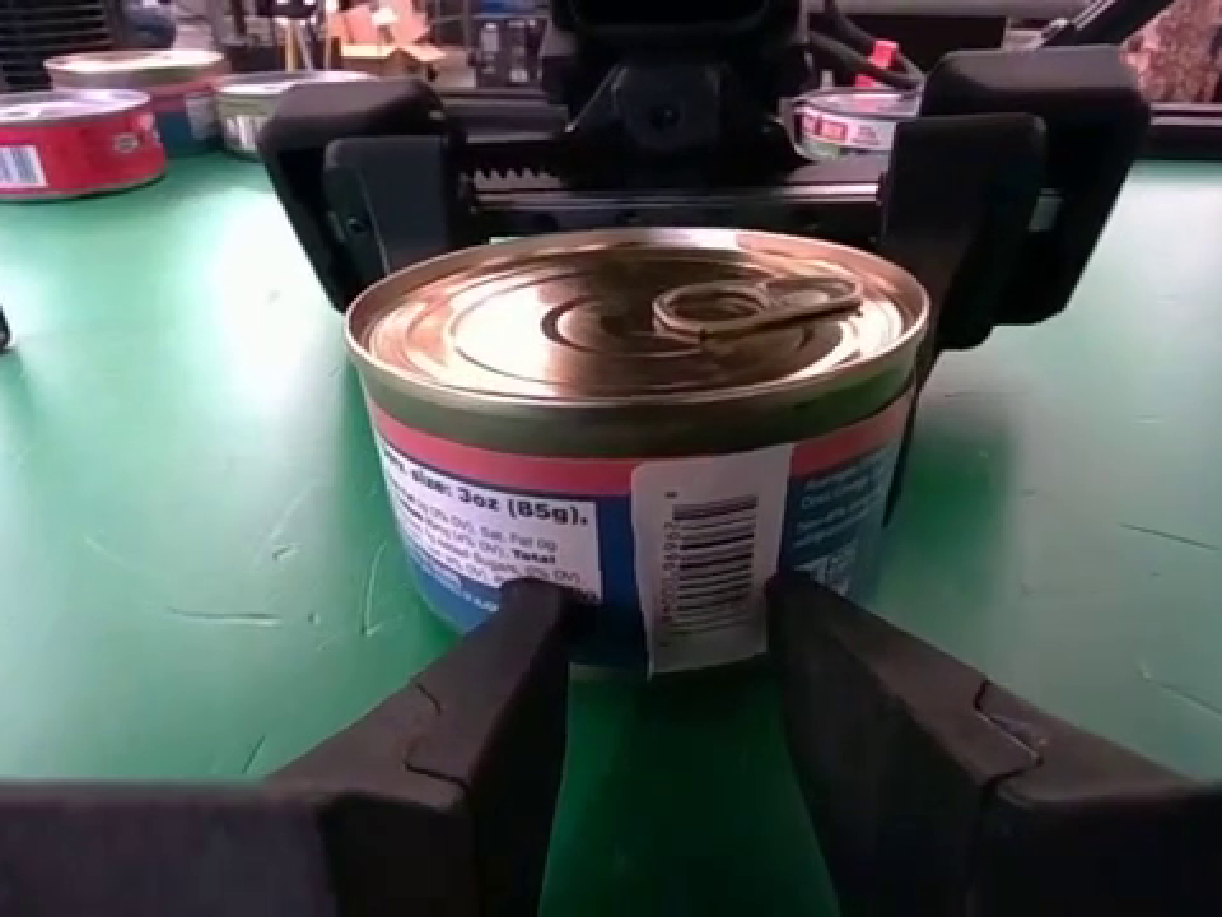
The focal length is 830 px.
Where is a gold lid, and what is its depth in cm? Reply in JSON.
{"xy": [604, 317], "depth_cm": 12.6}
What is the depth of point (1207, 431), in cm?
20.0
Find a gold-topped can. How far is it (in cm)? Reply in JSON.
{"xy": [637, 383], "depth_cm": 10.1}
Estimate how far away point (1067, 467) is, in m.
0.186
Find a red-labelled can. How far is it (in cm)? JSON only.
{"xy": [49, 143], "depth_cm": 39.6}
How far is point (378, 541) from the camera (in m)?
0.166
